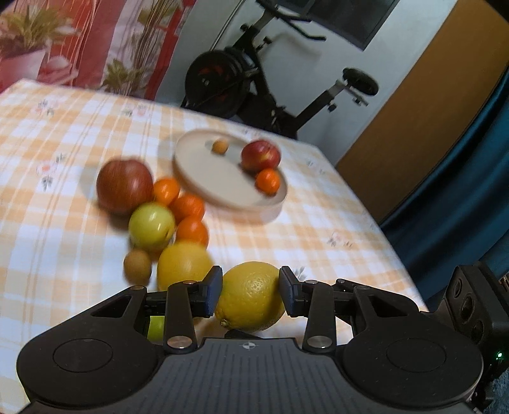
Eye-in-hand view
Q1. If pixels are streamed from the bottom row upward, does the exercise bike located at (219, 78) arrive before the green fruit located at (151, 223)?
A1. no

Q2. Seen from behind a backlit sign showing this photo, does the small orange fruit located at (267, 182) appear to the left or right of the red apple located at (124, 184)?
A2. left

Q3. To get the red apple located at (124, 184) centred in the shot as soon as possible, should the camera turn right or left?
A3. left

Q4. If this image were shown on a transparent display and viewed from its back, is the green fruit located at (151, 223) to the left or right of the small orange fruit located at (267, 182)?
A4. right

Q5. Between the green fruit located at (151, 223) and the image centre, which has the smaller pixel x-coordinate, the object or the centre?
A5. the object

